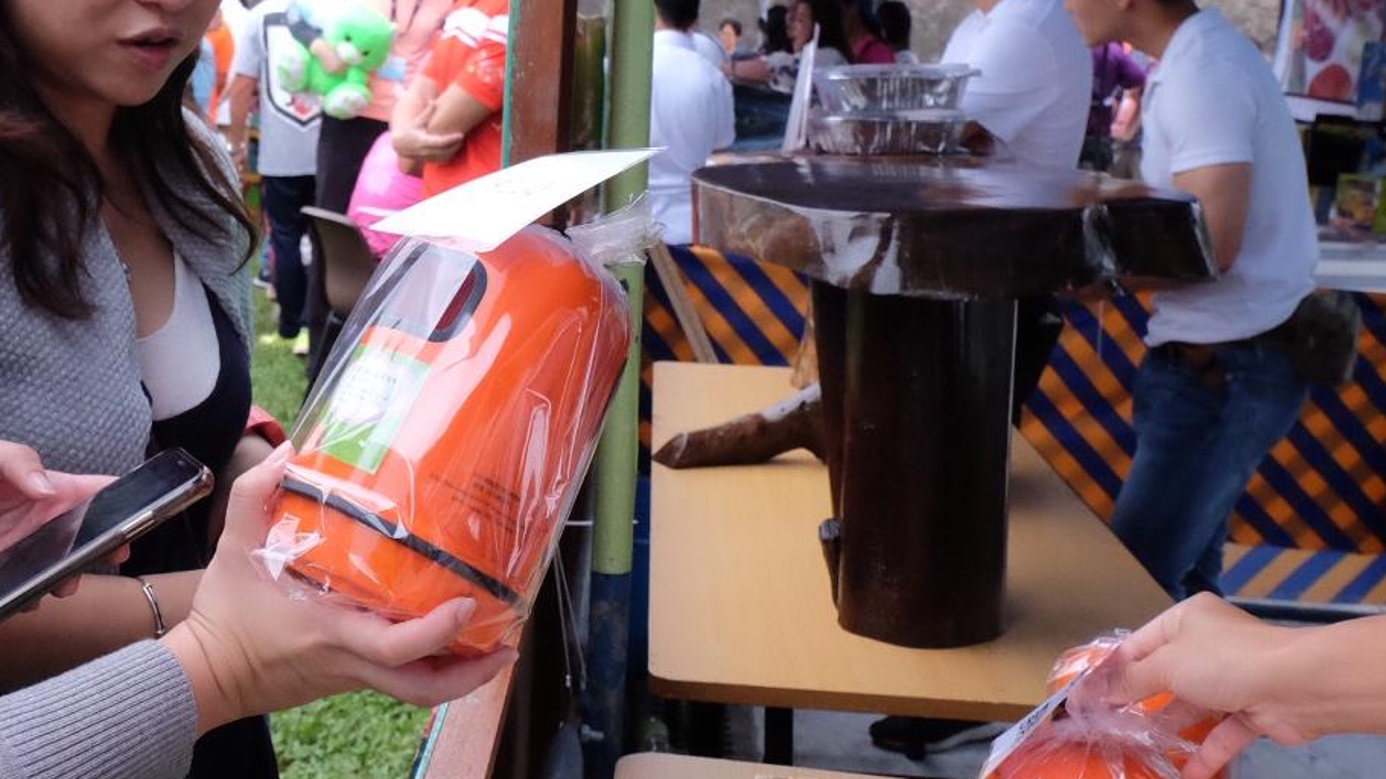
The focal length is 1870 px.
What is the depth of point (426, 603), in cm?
68.8
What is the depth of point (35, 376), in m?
0.911
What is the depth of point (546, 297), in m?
0.745
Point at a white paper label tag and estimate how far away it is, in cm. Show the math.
Pixel: (508, 200)
Edges: (385, 233), (661, 148)
Span in pixels = √((661 - 385)² + (233 - 148)²) = 289 px
True span ≈ 11.3 cm
Depth = focal length × true span / span in pixels = 1870 × 11.3 / 289 = 73.1 cm
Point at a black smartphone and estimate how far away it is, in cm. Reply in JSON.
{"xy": [67, 546], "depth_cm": 79.1}
